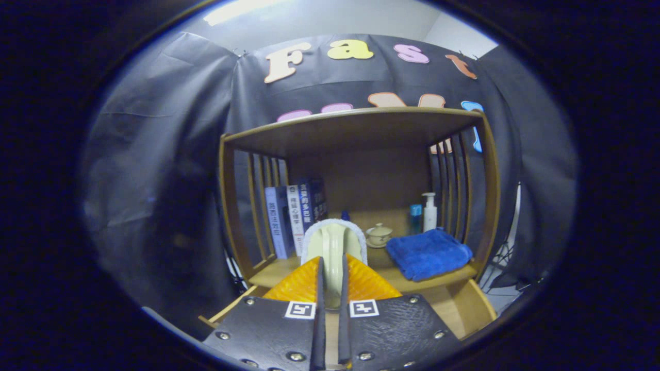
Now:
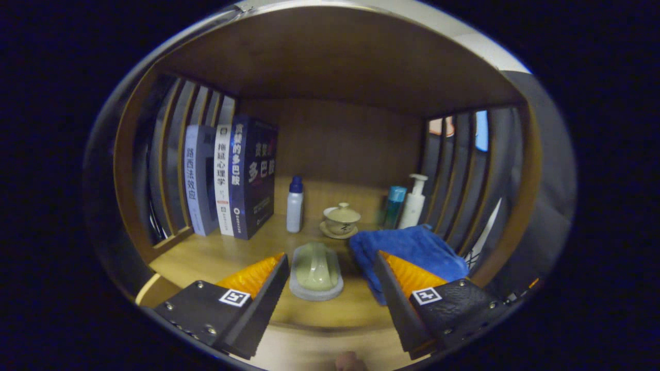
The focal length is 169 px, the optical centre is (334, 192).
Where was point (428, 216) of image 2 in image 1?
[442, 220]
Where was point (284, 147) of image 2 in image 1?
[331, 190]
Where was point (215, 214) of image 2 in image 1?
[292, 243]
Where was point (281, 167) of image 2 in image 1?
[331, 206]
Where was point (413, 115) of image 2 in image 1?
[418, 146]
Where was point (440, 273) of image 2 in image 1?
[444, 255]
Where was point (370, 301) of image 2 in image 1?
[403, 279]
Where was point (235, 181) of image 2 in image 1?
[307, 220]
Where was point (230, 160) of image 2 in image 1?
[301, 207]
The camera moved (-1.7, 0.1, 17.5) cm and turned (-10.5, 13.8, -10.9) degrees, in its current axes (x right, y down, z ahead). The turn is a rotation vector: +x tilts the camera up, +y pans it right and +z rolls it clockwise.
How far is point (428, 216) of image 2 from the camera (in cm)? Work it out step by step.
Same point in image 1: (442, 220)
Lens distortion: too large to triangulate
Depth ~ 35.3 cm
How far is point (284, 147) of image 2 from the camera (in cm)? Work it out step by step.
Same point in image 1: (331, 190)
Lens distortion: too large to triangulate
Depth ~ 39.9 cm
